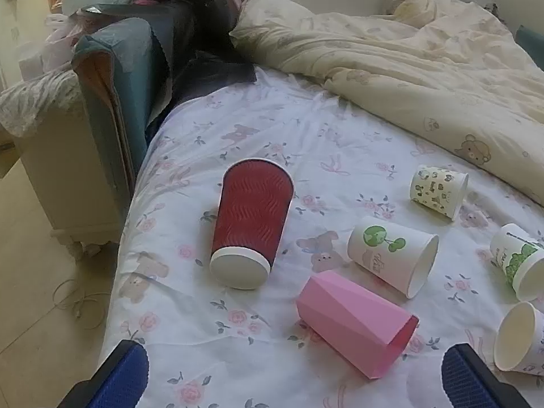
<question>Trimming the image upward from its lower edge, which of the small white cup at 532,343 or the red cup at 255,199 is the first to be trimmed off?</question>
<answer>the small white cup</answer>
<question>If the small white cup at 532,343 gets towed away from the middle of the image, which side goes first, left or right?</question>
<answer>right</answer>
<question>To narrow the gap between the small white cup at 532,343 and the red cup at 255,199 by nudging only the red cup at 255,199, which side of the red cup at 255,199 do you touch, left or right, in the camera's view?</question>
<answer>left</answer>
